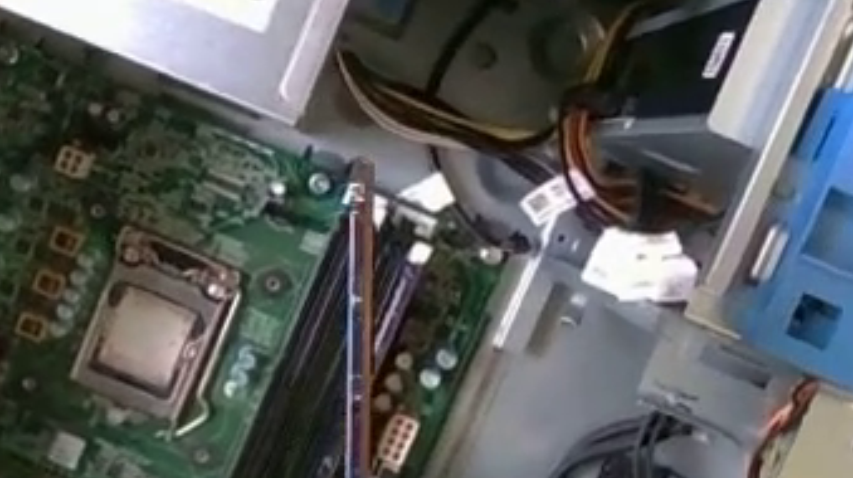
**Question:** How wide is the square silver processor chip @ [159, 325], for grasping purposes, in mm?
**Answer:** I'd put it at 49 mm.

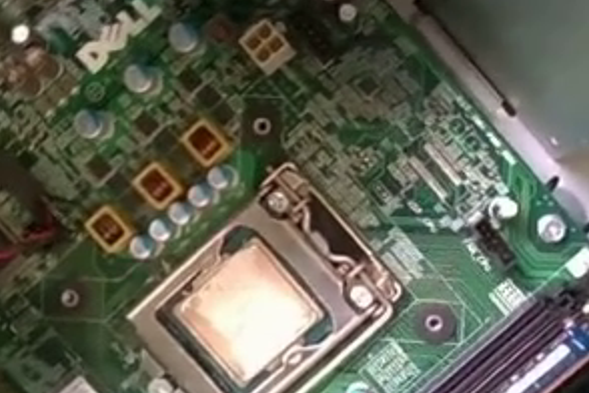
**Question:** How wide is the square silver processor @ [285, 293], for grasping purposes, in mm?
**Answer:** I'd put it at 67 mm.

